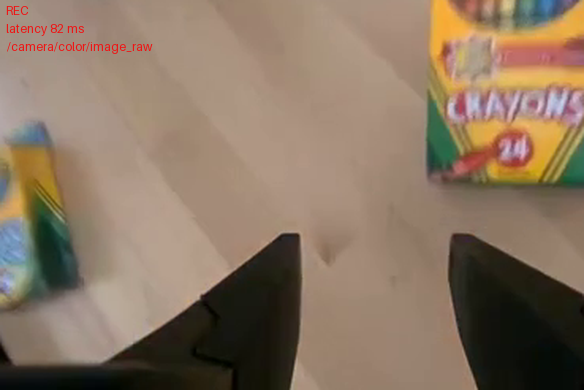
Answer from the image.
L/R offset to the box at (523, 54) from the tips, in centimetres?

right by 6.6

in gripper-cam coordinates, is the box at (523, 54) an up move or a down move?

up

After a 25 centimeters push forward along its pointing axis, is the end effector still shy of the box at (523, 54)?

No

